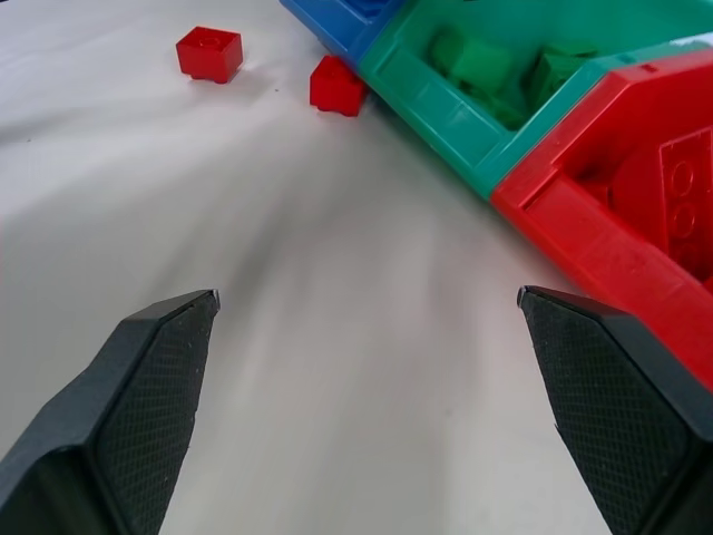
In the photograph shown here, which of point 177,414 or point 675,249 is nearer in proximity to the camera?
point 177,414

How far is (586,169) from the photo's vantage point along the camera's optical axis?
18.5 cm

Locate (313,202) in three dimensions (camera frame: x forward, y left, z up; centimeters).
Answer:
(21.9, 1.9, 3.2)

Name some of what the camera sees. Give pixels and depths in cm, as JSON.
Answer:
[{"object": "red bin", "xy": [624, 191], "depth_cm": 16.7}]

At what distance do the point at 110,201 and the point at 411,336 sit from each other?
153 millimetres

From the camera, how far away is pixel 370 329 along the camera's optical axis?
176 mm

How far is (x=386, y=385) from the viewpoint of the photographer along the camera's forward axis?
16.2 cm

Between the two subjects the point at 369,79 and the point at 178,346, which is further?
the point at 369,79

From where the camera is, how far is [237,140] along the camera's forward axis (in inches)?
9.64

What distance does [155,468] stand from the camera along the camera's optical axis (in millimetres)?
70

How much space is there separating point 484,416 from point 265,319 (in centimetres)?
8.9

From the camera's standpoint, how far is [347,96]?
0.850 feet

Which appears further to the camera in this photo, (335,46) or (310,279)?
(335,46)

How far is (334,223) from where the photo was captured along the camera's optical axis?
8.31 inches

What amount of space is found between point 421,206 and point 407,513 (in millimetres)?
141

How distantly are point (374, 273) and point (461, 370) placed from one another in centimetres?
5.5

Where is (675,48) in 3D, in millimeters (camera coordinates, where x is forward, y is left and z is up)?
(192, -143, 96)

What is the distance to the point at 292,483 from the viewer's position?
0.136m
